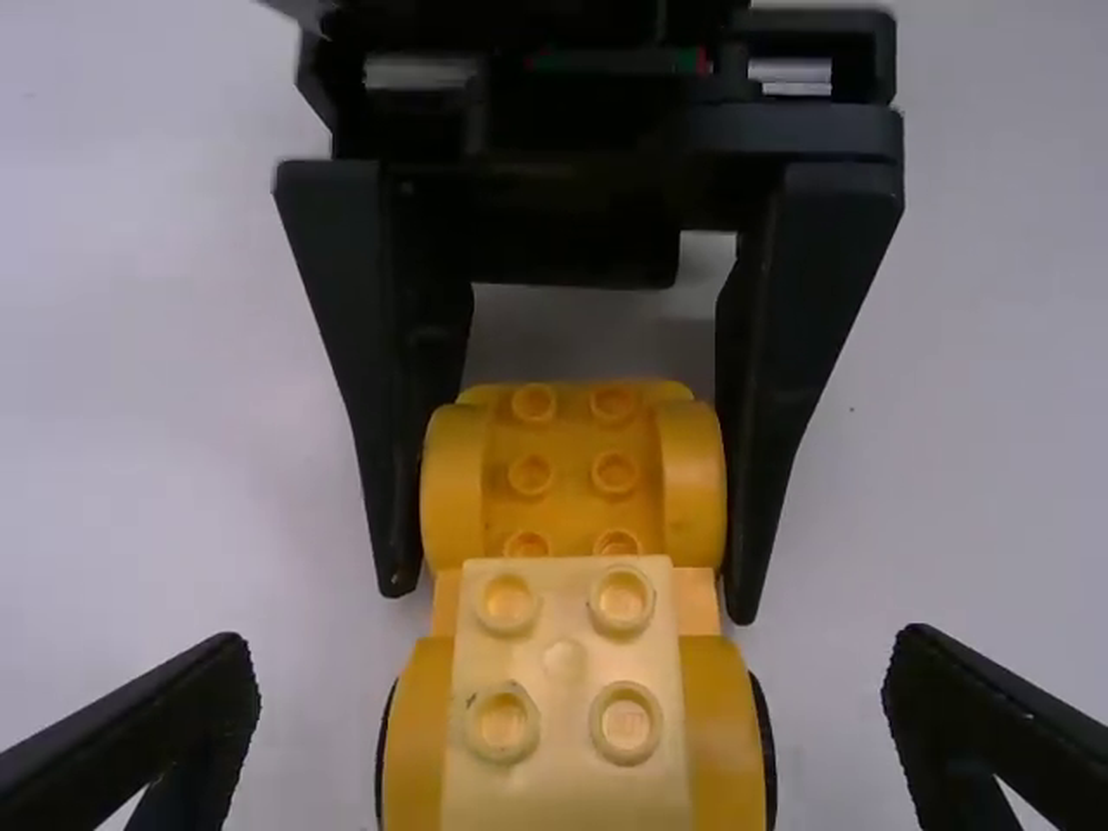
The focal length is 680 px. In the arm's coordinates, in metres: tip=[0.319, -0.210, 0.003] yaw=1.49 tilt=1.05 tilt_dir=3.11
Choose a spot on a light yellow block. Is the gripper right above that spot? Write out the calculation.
Light yellow block: pixel (566, 696)
Going straight down, the gripper lands at: (573, 669)
Offset right in the image ≈ -0.001 m
Offset up in the image ≈ -0.003 m
Image right, in the arm's axes = (cos(yaw), sin(yaw)) = (cos(1.49), sin(1.49)) = (0.081, 0.997)
Image up, in the arm's axes = (-sin(yaw), cos(yaw)) = (-0.997, 0.081)
Move = offset right * image right + offset up * image up = -0.001 * (0.081, 0.997) + (-0.003) * (-0.997, 0.081) = (0.003, -0.001) m
Goal = tip + move = (0.319, -0.210) + (0.003, -0.001) = (0.322, -0.211) m
Distance to move = sqrt(0.003^2 + (-0.001)^2) = 0.003 m
Lined up (within 0.02 m)? 0.003 < 0.02, so yes
